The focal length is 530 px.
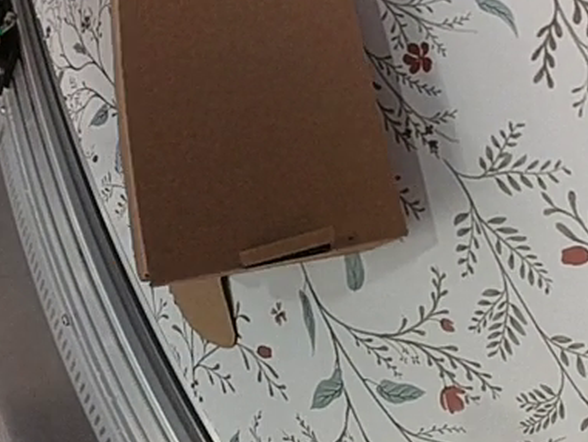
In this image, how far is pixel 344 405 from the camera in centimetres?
24.3

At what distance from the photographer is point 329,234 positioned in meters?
0.178

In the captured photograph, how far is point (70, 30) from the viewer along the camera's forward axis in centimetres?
43.1

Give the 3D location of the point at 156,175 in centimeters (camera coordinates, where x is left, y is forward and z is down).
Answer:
(4.4, 16.6, -1.4)

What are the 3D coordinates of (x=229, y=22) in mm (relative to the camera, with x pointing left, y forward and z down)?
(25, 181, -71)

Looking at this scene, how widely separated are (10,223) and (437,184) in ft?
1.678

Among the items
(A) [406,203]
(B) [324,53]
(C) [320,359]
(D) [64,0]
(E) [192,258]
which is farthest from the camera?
(D) [64,0]

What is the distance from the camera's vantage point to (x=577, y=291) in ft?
0.554

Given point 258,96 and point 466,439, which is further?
point 466,439

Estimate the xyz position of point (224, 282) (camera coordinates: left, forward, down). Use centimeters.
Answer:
(3.9, 29.5, 3.4)

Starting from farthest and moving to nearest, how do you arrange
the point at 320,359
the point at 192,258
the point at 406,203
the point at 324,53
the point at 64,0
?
the point at 64,0
the point at 320,359
the point at 406,203
the point at 324,53
the point at 192,258

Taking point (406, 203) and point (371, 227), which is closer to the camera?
point (371, 227)

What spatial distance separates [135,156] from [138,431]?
0.292m

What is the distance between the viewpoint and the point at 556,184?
173 mm

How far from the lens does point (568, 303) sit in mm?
171

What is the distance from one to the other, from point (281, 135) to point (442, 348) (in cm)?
10.8

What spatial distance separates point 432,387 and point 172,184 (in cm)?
13.5

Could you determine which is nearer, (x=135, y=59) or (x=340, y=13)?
(x=135, y=59)

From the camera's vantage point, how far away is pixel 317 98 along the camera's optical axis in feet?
0.609

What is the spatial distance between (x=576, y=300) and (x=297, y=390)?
0.149 m

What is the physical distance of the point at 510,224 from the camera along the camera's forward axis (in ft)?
0.609

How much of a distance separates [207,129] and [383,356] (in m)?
0.126

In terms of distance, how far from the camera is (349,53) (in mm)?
192
